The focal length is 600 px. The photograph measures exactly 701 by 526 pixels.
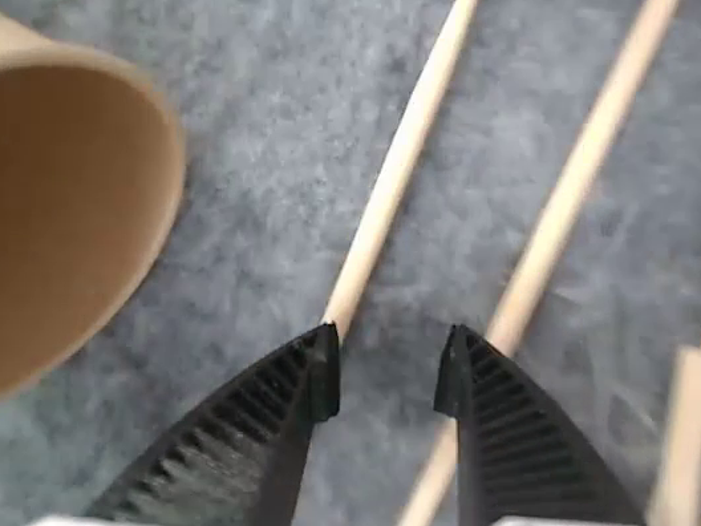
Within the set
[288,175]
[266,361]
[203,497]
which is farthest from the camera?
[288,175]

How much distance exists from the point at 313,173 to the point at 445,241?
3.3 cm

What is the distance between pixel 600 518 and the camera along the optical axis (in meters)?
0.08

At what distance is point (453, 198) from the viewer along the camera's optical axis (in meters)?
0.13

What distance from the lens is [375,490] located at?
5.28 inches

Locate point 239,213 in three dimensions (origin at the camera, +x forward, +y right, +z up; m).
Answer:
(0.137, -0.025, 0.011)

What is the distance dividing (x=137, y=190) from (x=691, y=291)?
0.12 m

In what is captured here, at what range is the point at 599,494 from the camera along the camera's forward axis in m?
0.08

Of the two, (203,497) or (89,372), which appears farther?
(89,372)

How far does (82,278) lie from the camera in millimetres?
141

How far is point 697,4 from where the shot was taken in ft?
0.37

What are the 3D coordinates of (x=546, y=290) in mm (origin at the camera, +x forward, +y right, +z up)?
(123, 41, -6)

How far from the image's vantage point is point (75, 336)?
13.8cm

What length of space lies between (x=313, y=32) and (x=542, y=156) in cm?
5.6

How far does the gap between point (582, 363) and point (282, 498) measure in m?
0.07

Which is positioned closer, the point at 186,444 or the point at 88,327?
the point at 186,444

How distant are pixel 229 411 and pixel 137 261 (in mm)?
54

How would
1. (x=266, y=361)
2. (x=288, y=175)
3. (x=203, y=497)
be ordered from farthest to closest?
(x=288, y=175) > (x=266, y=361) > (x=203, y=497)

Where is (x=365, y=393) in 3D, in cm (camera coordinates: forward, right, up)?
(13.3, 0.3, -2.9)

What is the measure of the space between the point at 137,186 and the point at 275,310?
4.1cm

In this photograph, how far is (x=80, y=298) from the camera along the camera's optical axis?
140 mm

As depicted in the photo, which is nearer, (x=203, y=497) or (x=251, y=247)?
(x=203, y=497)

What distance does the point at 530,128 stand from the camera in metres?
0.12
